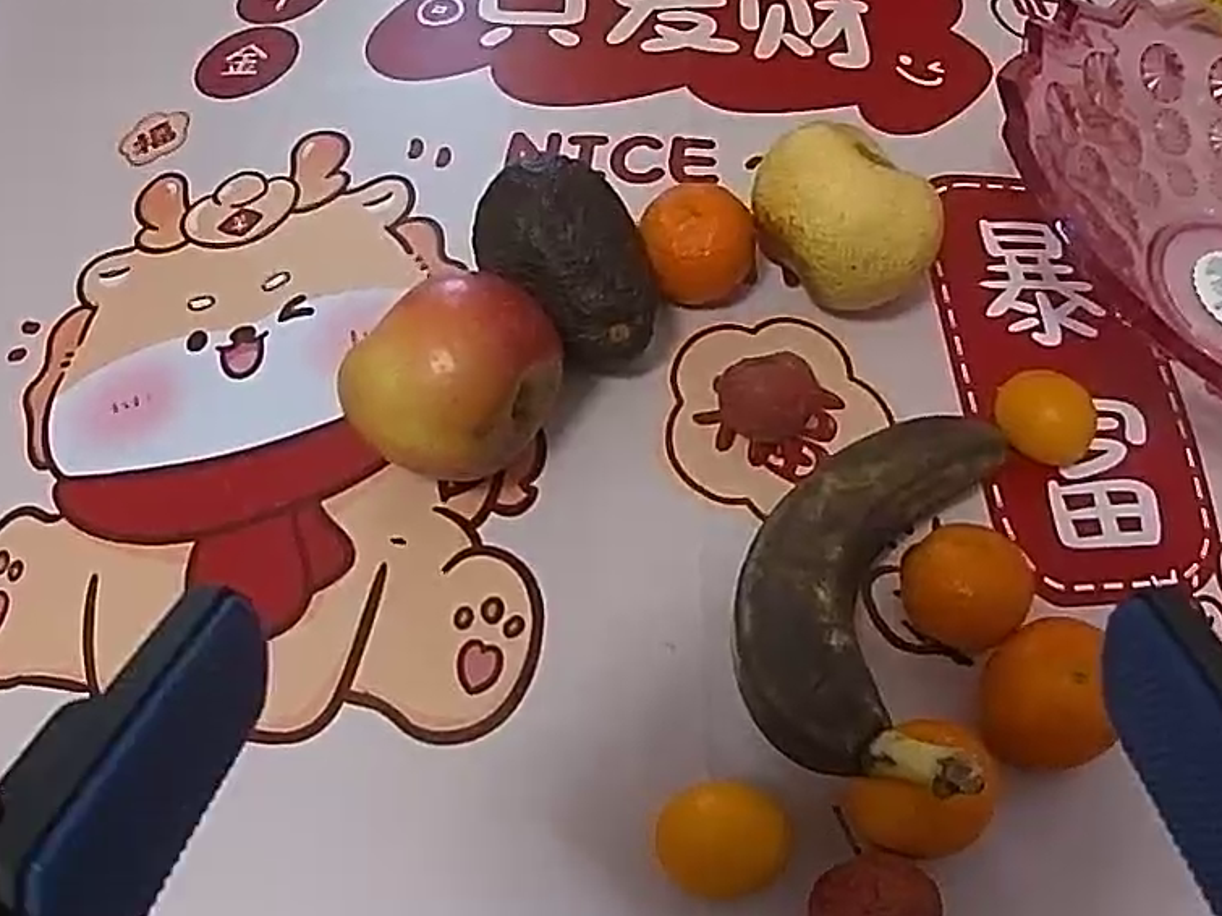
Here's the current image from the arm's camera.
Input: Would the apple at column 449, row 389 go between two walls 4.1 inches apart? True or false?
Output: True.
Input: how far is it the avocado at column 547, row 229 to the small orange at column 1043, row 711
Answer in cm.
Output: 21.5 centimeters.
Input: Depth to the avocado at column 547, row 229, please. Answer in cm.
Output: 32.8 centimeters.
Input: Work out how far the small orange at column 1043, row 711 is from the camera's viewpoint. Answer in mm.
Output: 244 millimeters.
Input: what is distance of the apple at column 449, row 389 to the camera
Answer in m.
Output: 0.280 meters.
